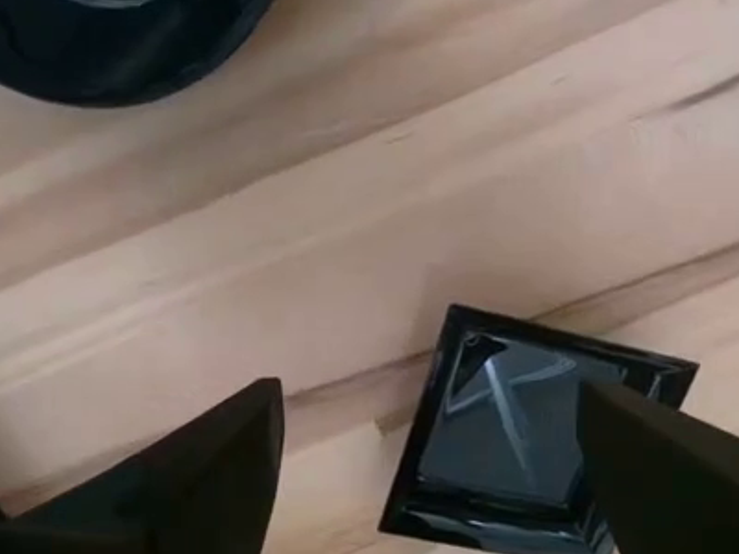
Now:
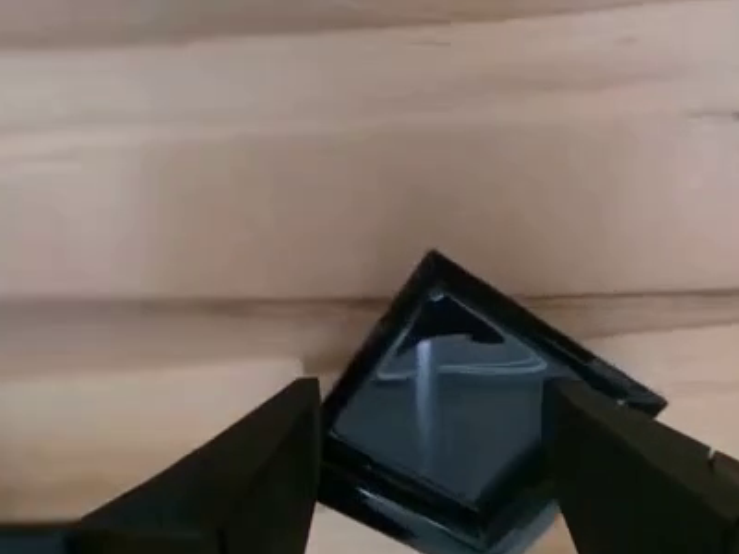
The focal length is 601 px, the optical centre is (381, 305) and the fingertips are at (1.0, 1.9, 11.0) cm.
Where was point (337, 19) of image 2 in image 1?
[315, 148]
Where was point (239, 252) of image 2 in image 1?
[300, 350]
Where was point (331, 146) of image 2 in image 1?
[346, 245]
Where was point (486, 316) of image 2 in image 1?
[518, 340]
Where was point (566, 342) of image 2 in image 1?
[592, 342]
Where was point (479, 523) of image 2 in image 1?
[575, 520]
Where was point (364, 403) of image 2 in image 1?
[441, 439]
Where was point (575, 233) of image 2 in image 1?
[570, 246]
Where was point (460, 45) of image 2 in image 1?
[421, 132]
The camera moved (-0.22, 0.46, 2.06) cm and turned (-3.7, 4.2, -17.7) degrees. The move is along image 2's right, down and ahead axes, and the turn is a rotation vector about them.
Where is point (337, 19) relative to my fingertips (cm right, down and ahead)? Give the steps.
In image 1: (315, 148)
Lens distortion: small
With the camera's turn undone = (315, 148) rotated by (3.7, -4.2, 17.7) degrees = (328, 85)
Disparity in y = 85 − 19 = 66 px
Pixels from centre = 85 − 305 = -220 px
Depth = (focal length × move down − pixels from centre × move ahead) / disparity = (601 × 0.46 − (-220) × 2.06) / 66 = (276.46 − (-453.2)) / 66 = 729.66 / 66 = 11.1 cm
Right of the camera = (x − centre x) × depth / focal length = (337 − 381) × 11.1 / 601 = -0.8 cm
Down from the camera = (y − centre y) × depth / focal length = (19 − 305) × 11.1 / 601 = -5.3 cm
From the fingertips = (right, down, depth) − fingertips = (-0.8, -5.3, 11.1) − (1.0, 1.9, 11.0) = (-1.8, -7.2, 0.1) cm
Between the fingers? no
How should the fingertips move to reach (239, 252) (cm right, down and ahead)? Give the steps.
In image 1: (300, 350)
Lens distortion: small
With the camera's turn undone = (300, 350) rotated by (3.7, -4.2, 17.7) degrees = (251, 278)
Disparity in y = 278 − 252 = 26 px
Pixels from centre = 278 − 305 = -27 px
Depth = (focal length × move down − pixels from centre × move ahead) / disparity = (601 × 0.46 − (-27) × 2.06) / 26 = (276.46 − (-55.62)) / 26 = 332.08 / 26 = 12.8 cm
Right of the camera = (x − centre x) × depth / focal length = (239 − 381) × 12.8 / 601 = -3.0 cm
Down from the camera = (y − centre y) × depth / focal length = (252 − 305) × 12.8 / 601 = -1.1 cm
From the fingertips = (right, down, depth) − fingertips = (-3.0, -1.1, 12.8) − (1.0, 1.9, 11.0) = (-4.0, -3.0, 1.8) cm
Between the fingers? no
